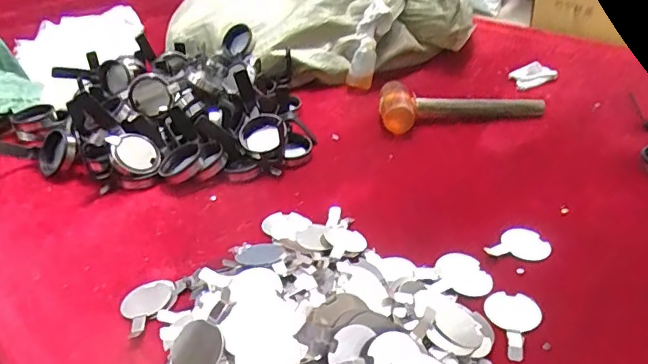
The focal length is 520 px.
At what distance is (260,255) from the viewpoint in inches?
22.81

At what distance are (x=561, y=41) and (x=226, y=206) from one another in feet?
2.87

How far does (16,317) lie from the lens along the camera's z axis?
1.868 ft

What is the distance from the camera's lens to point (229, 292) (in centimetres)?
49.9

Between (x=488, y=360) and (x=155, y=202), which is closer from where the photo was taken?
(x=488, y=360)

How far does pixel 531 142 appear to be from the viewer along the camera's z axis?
2.723 ft

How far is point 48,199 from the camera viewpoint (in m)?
0.79

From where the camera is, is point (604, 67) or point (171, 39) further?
point (171, 39)

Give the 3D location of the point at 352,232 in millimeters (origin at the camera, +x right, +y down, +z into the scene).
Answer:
(36, 64, 662)

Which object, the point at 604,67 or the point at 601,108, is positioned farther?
the point at 604,67

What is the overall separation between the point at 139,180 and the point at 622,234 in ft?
2.20

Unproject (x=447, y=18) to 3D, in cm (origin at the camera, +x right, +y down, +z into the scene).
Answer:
(24.5, -32.3, 102.3)

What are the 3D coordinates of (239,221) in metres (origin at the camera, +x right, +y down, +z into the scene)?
(-0.112, 0.052, 0.688)

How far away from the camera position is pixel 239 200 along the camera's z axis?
0.73 meters

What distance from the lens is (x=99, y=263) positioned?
643 mm

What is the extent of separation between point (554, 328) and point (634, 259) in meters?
0.17

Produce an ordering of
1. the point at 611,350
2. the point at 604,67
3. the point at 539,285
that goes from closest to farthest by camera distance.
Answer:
the point at 611,350, the point at 539,285, the point at 604,67

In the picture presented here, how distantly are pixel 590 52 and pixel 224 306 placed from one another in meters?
0.99

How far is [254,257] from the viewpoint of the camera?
1.889ft

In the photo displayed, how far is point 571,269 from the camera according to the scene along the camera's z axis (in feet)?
1.96

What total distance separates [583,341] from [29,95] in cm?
106.4

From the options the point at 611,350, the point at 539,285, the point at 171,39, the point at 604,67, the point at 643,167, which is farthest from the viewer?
the point at 171,39

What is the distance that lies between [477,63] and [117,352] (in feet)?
2.92
